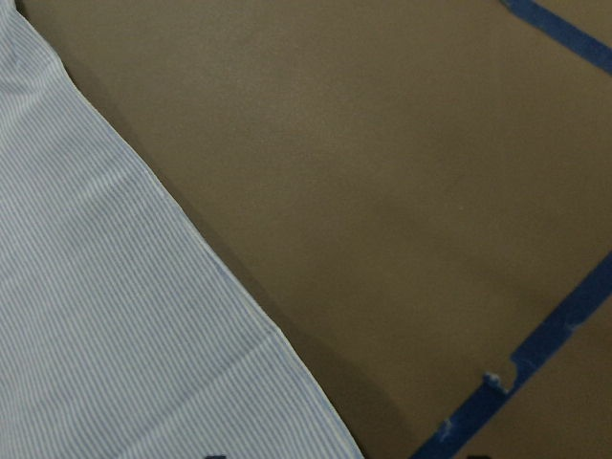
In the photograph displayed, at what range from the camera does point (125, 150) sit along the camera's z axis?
0.226 m

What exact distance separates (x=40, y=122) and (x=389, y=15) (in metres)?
0.196

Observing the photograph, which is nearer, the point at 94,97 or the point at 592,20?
the point at 592,20

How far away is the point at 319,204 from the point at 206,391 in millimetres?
94

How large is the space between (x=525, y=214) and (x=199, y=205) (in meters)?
0.143

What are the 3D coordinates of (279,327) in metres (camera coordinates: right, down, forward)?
(-0.012, 0.043, 0.189)

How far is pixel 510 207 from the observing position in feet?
0.584

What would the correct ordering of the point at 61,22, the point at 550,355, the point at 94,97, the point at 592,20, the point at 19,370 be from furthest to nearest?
the point at 61,22, the point at 94,97, the point at 19,370, the point at 592,20, the point at 550,355

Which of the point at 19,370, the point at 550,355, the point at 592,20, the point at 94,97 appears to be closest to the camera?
the point at 550,355

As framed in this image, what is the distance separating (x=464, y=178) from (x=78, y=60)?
22.2 cm

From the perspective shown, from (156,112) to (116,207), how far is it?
0.177ft

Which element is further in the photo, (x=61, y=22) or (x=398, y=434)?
(x=61, y=22)

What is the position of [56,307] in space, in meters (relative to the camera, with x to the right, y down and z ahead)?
(-0.120, 0.038, 0.211)

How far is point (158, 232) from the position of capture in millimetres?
210

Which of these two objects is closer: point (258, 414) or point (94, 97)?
point (258, 414)

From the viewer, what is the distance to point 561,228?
0.172 meters

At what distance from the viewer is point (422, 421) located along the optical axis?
0.547 ft

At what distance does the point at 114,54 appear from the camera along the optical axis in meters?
0.248

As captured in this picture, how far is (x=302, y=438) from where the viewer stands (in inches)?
6.70

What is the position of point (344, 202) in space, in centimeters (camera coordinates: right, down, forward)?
(1.7, -1.1, 19.5)

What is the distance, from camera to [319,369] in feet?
0.593

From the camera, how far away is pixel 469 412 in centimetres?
16.4

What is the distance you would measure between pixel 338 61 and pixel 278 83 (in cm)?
3.1
